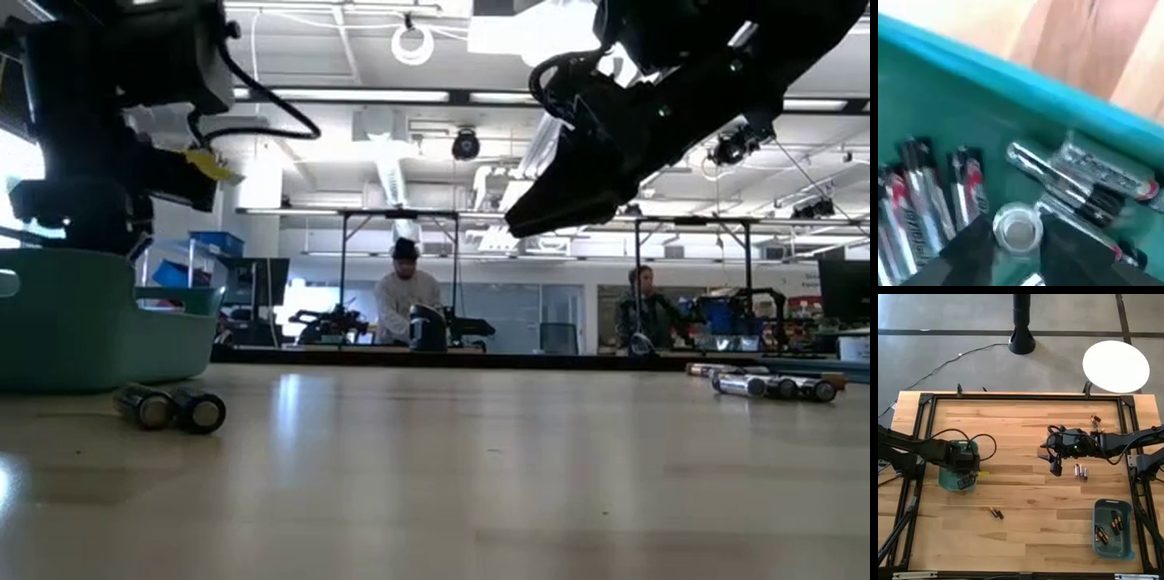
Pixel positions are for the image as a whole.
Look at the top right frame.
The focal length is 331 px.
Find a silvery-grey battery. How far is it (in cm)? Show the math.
Location: (1017, 229)
Opposite edges: (1017, 202), (1017, 255)
Apparent size = 255 − 202 = 53 px
Physical size ≈ 1.5 cm
Distance from the camera = focal length × physical size / apparent size = 331 × 1.5 / 53 = 9.4 cm
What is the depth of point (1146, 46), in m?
0.128
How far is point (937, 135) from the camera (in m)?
0.139
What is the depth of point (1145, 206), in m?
0.132
